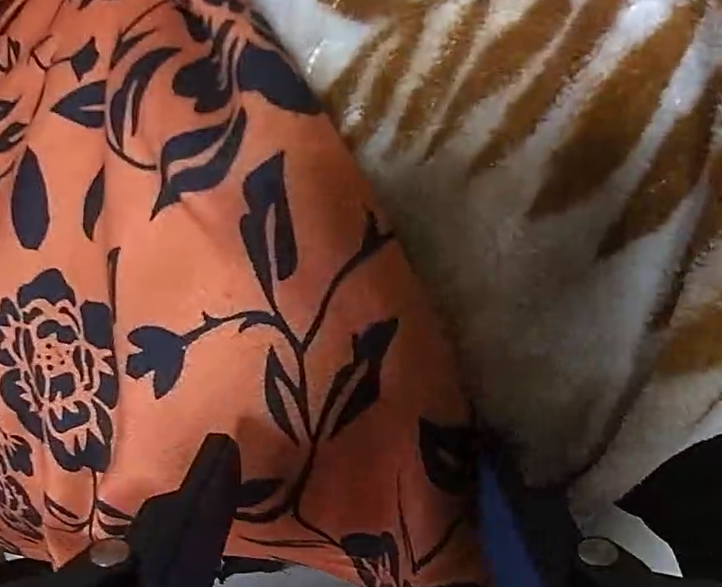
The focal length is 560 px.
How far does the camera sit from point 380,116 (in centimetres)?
11.7

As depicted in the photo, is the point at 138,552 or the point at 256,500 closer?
the point at 138,552

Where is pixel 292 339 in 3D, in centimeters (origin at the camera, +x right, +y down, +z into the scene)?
(-1.5, 1.0, 11.8)

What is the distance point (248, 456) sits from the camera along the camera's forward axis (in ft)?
0.419

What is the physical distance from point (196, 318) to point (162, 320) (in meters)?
0.012

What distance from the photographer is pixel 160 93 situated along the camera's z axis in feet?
0.426

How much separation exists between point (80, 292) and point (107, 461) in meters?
0.057

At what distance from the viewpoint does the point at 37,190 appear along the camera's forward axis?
0.166 metres

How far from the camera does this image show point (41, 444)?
18.3cm

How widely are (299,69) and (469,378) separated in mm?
82

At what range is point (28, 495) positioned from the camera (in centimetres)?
20.2

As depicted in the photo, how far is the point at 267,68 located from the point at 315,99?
0.046 ft

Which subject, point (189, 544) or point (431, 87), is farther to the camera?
point (431, 87)

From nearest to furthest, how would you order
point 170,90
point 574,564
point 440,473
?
point 574,564 < point 440,473 < point 170,90

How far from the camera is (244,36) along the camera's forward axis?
0.121 m

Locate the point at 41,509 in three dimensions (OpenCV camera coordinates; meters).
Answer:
(-0.138, 0.094, 0.199)

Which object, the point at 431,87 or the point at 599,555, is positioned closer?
the point at 599,555

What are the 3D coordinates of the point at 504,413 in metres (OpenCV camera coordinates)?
(0.029, 0.024, 0.109)

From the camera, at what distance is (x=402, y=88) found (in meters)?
0.113

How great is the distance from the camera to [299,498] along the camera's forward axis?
0.125 m

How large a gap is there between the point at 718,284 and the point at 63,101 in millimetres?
195

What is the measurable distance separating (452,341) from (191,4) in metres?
0.110

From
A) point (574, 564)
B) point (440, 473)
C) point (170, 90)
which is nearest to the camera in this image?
point (574, 564)
